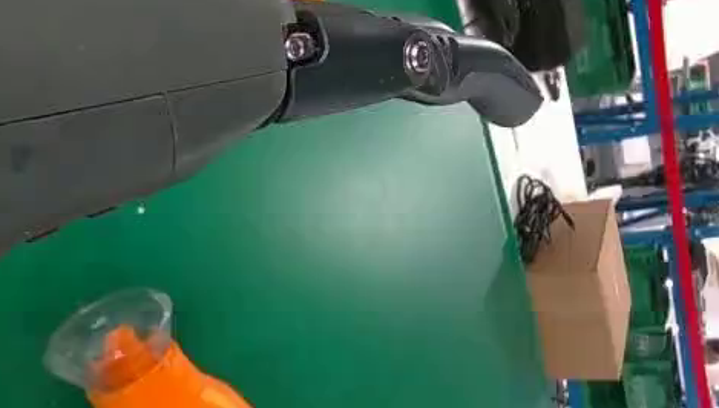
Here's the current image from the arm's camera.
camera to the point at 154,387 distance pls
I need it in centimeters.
31.9cm

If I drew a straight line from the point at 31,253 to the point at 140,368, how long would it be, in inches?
3.2in

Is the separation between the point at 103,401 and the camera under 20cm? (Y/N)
N

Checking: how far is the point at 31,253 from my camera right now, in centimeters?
33.2cm

